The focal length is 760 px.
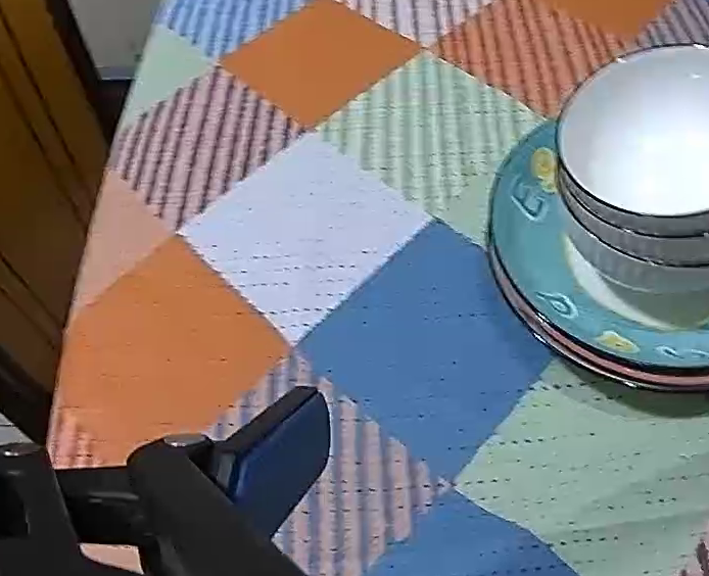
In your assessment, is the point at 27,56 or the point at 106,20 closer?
the point at 27,56

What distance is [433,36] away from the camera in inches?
23.55

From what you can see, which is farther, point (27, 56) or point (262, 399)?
point (27, 56)

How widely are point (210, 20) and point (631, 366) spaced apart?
0.473 metres

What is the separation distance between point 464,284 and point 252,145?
192mm

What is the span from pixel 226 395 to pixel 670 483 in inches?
9.53

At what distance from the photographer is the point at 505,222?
16.44 inches

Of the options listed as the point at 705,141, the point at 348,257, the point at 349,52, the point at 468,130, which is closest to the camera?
the point at 705,141

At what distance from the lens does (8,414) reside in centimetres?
67.3

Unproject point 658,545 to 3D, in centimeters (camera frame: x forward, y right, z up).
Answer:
(33.9, 14.3, -13.1)

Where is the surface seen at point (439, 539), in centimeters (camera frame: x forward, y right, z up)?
(35.7, 3.7, -12.3)

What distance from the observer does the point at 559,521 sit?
1.157ft

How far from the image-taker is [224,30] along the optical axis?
628 millimetres

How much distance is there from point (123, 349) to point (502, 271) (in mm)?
229

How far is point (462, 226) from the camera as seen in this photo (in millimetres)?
476

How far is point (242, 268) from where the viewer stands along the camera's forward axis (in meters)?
0.472

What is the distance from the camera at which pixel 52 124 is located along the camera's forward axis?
75.5 centimetres

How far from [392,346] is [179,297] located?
0.450 ft

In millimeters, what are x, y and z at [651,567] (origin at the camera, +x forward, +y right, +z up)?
(334, 138, -140)

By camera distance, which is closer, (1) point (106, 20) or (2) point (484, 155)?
(2) point (484, 155)

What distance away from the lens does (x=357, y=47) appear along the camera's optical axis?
59.7 centimetres

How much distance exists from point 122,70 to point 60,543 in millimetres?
1865

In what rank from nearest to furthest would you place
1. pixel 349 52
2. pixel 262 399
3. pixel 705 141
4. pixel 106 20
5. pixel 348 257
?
pixel 705 141
pixel 262 399
pixel 348 257
pixel 349 52
pixel 106 20
